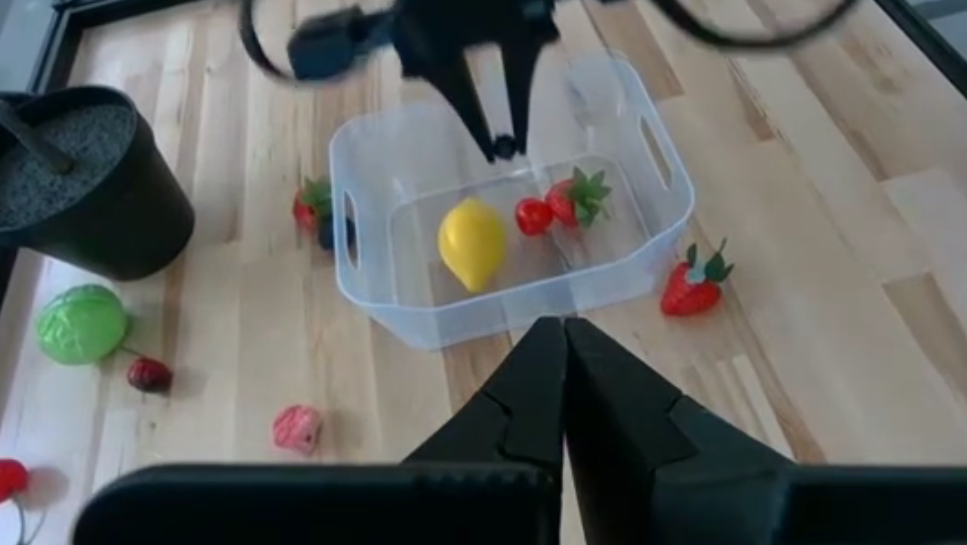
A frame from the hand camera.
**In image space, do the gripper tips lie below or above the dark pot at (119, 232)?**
below

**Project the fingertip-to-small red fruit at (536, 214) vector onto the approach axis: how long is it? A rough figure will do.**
28 cm

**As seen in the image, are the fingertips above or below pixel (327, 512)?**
above

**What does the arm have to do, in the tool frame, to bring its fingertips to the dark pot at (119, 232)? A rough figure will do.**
27 cm left / 7 cm down / 27 cm forward

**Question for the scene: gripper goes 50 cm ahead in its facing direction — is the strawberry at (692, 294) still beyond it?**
no

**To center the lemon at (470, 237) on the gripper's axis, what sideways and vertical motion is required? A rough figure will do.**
4 cm left / 6 cm down

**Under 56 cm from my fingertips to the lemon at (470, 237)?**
yes

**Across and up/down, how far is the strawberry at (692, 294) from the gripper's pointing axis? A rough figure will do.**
9 cm right / 9 cm down

